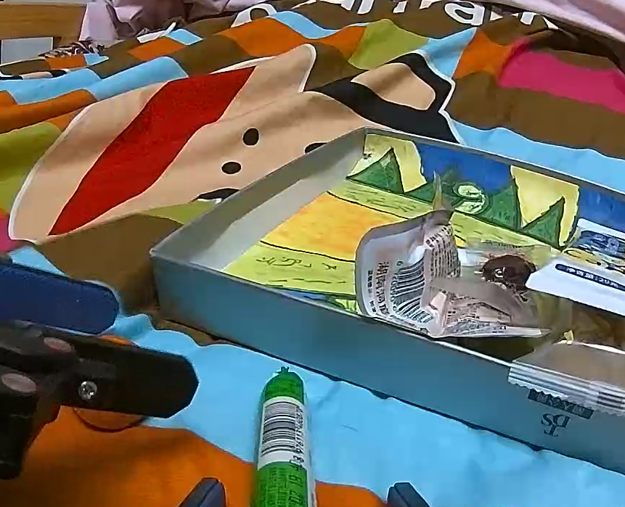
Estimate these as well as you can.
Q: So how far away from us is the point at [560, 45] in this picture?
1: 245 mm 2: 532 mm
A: 2
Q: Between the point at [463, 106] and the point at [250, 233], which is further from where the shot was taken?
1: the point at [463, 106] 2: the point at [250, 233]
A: 1
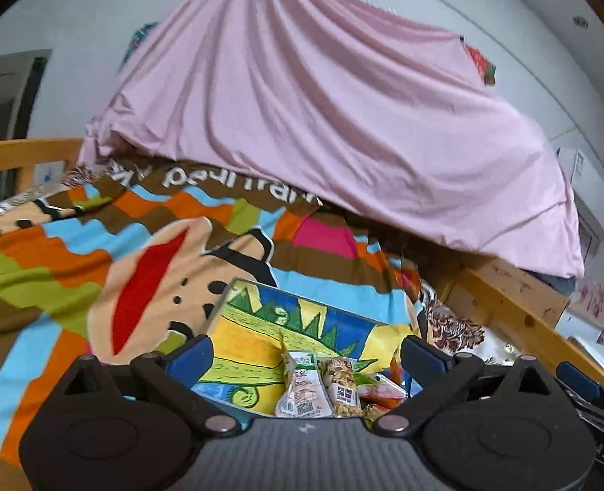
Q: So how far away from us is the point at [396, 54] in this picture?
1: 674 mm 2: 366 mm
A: 1
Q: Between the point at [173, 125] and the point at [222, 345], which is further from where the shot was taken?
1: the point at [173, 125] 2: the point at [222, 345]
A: 1
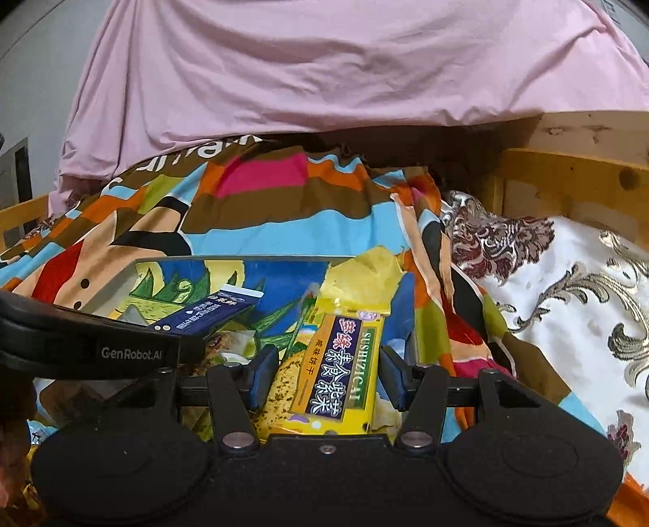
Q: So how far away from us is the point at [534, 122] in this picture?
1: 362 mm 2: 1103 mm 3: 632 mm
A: 1
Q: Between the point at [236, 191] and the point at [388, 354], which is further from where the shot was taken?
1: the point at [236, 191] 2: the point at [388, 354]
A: 1
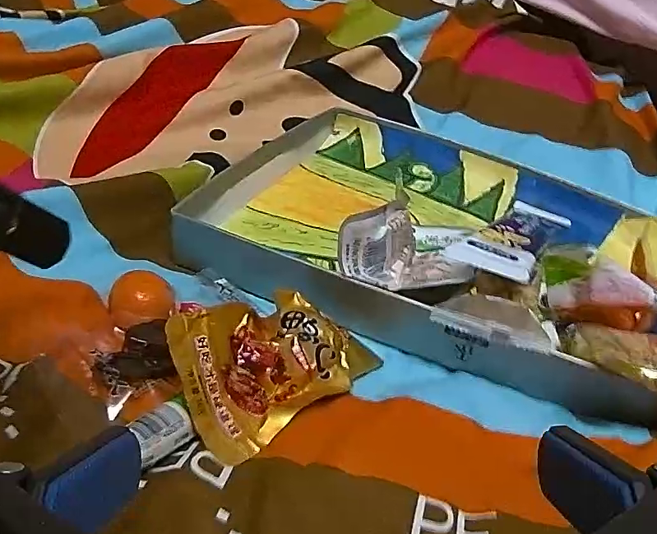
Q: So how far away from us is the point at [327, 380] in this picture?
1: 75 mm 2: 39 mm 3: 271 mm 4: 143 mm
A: 3
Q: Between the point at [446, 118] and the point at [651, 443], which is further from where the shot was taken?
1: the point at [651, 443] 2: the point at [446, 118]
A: 2
